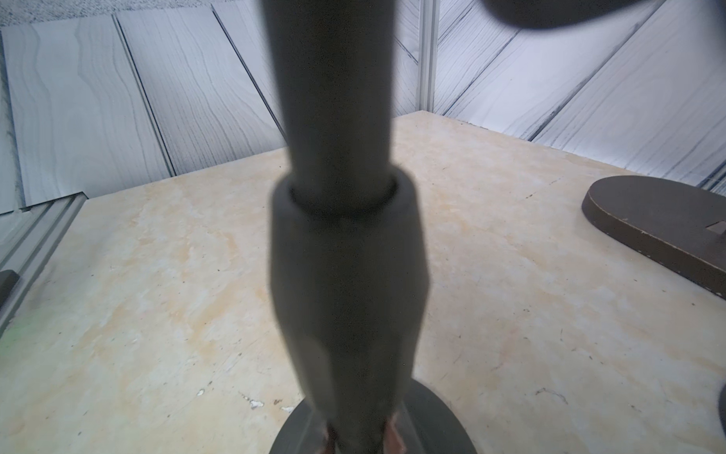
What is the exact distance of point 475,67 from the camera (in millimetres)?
548

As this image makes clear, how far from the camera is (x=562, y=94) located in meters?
0.436

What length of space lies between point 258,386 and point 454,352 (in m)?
0.136

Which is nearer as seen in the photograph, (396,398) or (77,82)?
(396,398)

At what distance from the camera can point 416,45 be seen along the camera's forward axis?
2.050 ft

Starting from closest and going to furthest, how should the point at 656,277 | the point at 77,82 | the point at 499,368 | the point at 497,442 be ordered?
the point at 497,442
the point at 499,368
the point at 656,277
the point at 77,82

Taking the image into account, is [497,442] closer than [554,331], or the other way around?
[497,442]

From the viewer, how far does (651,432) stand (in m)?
0.138

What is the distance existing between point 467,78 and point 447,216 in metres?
0.399

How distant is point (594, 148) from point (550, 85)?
11.9cm

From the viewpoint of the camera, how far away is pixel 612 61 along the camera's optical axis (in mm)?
377

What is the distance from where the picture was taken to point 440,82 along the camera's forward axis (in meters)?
0.632

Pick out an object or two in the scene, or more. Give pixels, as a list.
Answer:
- collar [346, 254]

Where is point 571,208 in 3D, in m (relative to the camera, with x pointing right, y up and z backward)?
(0.240, 0.019, -0.305)

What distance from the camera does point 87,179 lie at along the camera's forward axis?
0.427 m

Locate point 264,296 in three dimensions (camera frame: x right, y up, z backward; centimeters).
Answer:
(-8.9, -5.9, -23.4)

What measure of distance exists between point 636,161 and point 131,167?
787 mm

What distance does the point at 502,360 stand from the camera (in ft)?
0.570
